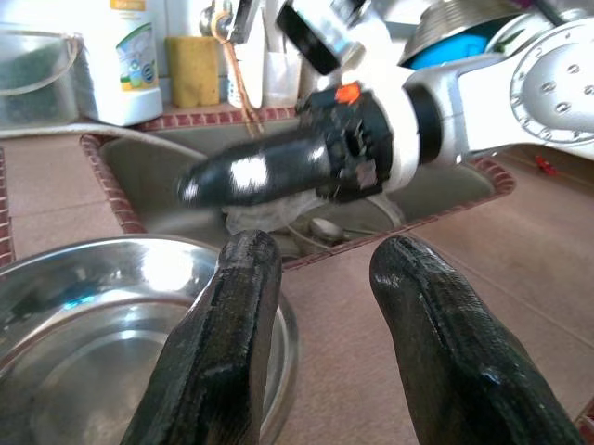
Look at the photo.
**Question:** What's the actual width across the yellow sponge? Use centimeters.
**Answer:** Around 6.4 cm.

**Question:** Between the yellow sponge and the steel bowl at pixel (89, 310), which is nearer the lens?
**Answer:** The steel bowl.

